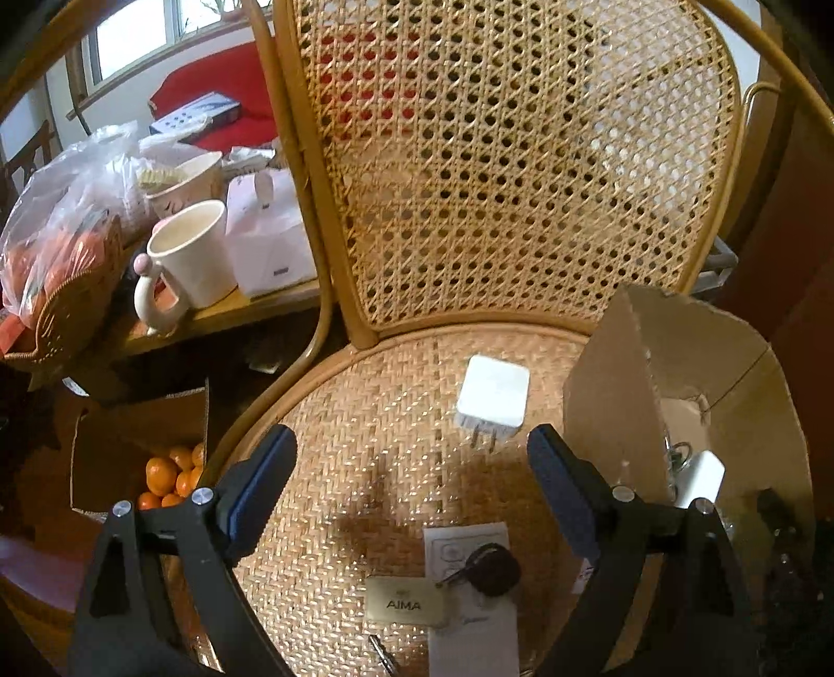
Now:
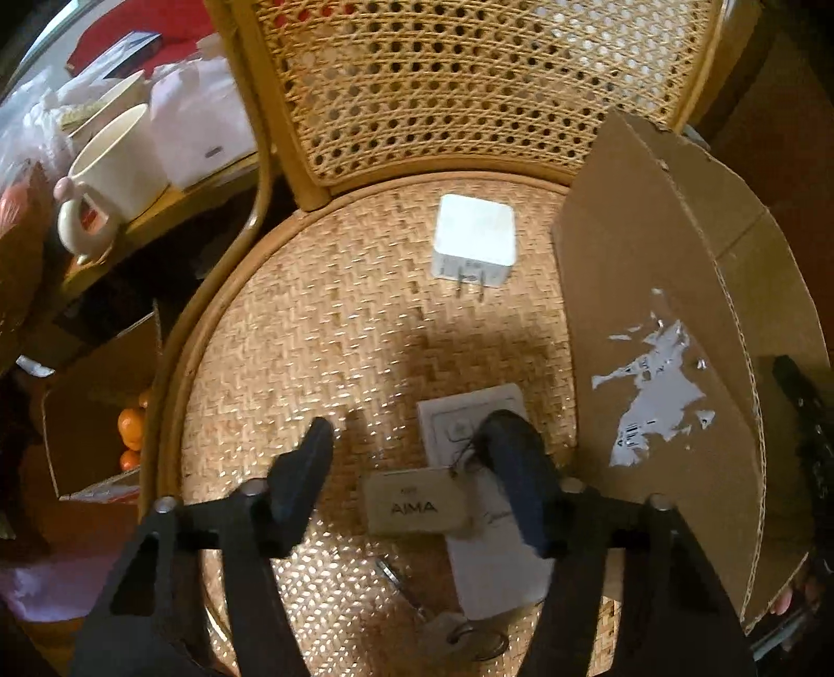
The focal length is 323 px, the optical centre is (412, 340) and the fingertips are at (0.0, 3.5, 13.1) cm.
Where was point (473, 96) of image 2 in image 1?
[508, 259]
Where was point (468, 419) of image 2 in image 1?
[461, 546]
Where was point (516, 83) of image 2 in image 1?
[546, 246]
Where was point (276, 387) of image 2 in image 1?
[313, 496]
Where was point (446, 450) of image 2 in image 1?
[440, 567]
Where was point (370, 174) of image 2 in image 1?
[415, 323]
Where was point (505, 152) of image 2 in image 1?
[534, 307]
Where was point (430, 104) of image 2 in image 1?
[470, 267]
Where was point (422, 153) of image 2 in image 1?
[461, 308]
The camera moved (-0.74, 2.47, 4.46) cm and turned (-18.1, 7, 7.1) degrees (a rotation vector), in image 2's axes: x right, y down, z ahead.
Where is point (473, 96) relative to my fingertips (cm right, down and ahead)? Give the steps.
Same point in image 1: (508, 259)
Lens distortion: too large to triangulate
Depth ≈ 17.5 cm
Right of the camera ≈ 4.3 cm
Down from the camera ≈ -17.2 cm
Offset = (right, down, depth) − fingertips = (4.3, -17.2, 17.5) − (0.0, 3.5, 13.1) = (4.3, -20.7, 4.4) cm
Between the fingers? no
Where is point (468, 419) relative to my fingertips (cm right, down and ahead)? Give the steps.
Same point in image 1: (461, 546)
Lens distortion: too large to triangulate
Depth ≈ 14.2 cm
Right of the camera = (x − centre x) × depth ÷ focal length = (468 − 412) × 14.2 ÷ 323 = 2.5 cm
Down from the camera = (y − centre y) × depth ÷ focal length = (419 − 340) × 14.2 ÷ 323 = 3.5 cm
Offset = (right, down, depth) − fingertips = (2.5, 3.5, 14.2) − (0.0, 3.5, 13.1) = (2.5, 0.0, 1.1) cm
Between the fingers? maybe
